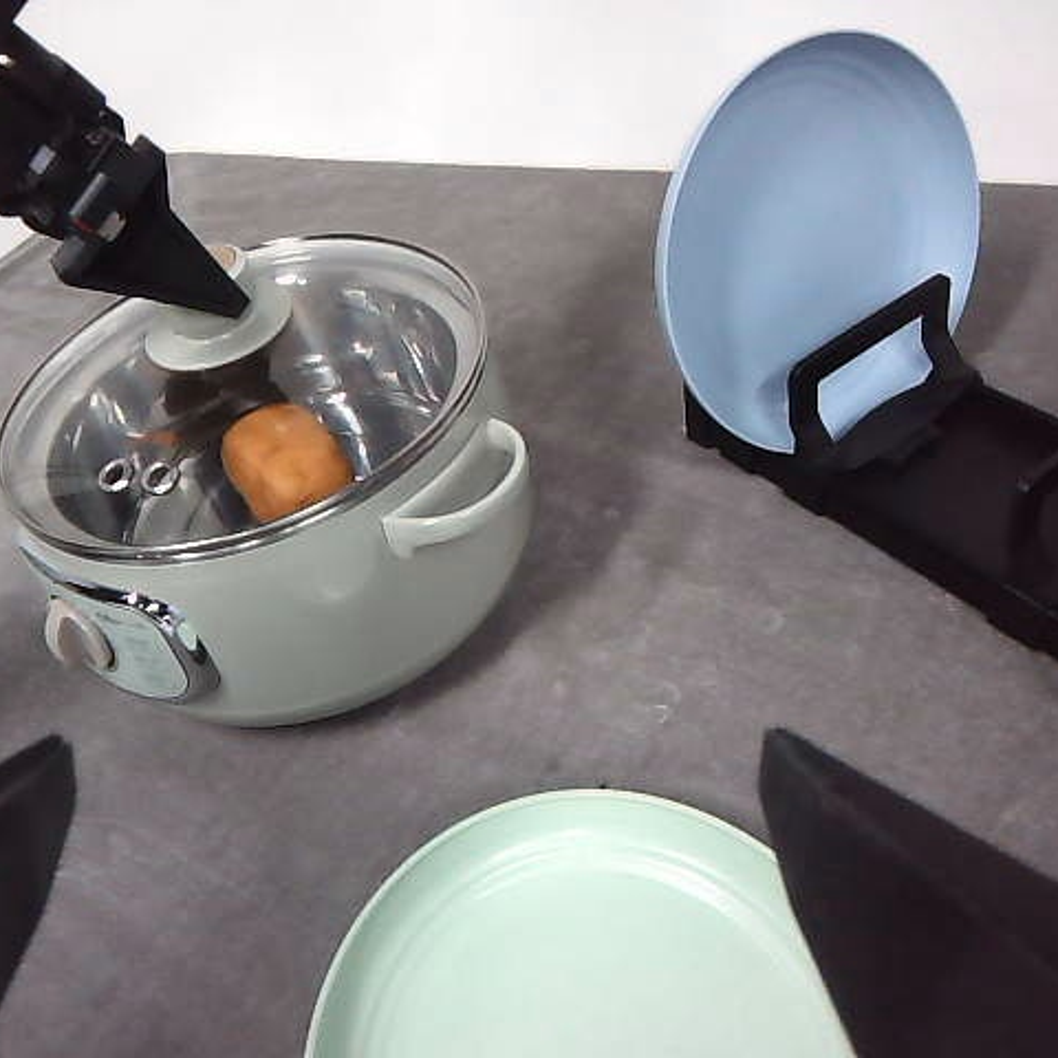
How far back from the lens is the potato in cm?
Roughly 48.6 cm.
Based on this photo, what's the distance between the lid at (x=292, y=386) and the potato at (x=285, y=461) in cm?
Roughly 8.4 cm.
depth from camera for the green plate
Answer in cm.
Roughly 38.0 cm.
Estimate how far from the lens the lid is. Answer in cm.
Roughly 55.6 cm.
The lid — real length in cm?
Roughly 23.4 cm.
